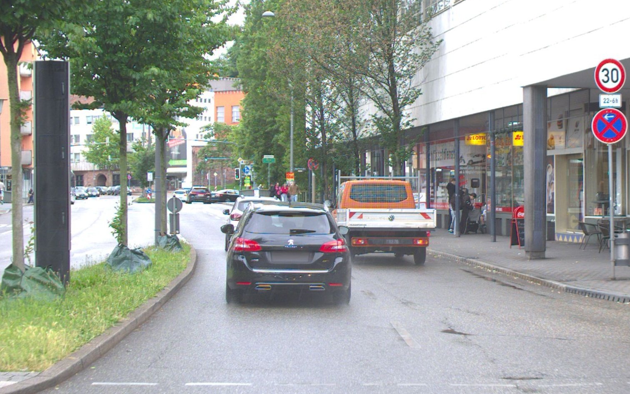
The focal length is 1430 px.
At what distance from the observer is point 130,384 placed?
38.9 ft

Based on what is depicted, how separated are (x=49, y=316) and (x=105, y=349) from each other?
6.10ft

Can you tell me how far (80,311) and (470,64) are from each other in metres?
30.0

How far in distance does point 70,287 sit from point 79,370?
4721mm

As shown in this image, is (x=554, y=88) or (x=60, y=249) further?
(x=554, y=88)

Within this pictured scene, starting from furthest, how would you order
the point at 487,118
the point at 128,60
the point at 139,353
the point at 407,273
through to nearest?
the point at 487,118 > the point at 407,273 > the point at 128,60 > the point at 139,353

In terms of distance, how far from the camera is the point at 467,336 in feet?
54.9

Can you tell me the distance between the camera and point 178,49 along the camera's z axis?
79.8 feet

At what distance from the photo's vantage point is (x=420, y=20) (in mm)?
45634

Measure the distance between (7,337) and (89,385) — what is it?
4.70 feet

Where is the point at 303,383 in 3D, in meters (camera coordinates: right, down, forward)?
(-0.10, 1.56, 12.01)

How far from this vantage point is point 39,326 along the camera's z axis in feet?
47.4

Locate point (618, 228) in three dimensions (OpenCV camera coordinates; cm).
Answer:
(709, 72, 3322)

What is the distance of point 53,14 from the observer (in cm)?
1690

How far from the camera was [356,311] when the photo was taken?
64.5ft

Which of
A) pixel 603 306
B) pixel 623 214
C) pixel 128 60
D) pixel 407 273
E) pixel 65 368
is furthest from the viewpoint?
pixel 623 214

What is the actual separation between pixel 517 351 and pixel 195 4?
1049 cm

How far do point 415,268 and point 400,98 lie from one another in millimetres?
25452

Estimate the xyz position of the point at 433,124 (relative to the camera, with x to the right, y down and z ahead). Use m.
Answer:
(4.14, -2.53, 49.99)

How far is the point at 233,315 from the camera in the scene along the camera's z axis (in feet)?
62.7

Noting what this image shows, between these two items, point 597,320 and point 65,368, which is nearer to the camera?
point 65,368

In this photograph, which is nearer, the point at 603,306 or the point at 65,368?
the point at 65,368

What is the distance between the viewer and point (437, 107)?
49482mm
